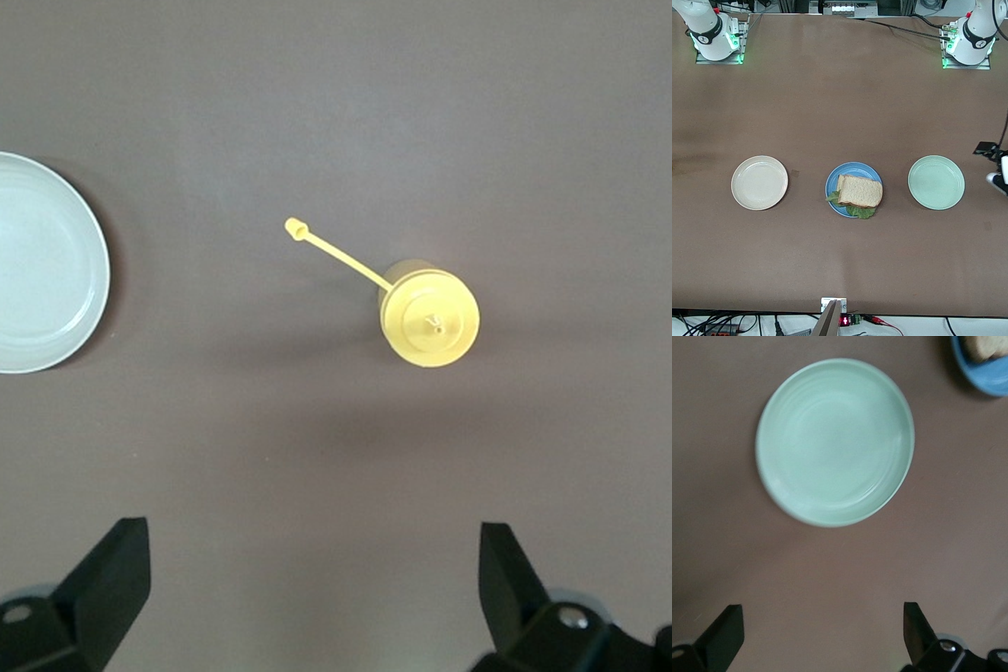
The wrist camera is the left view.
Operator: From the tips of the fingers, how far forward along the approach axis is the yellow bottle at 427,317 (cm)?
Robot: 19.9 cm forward.
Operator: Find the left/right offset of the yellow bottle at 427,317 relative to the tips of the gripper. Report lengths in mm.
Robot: 58 mm right, more or less.
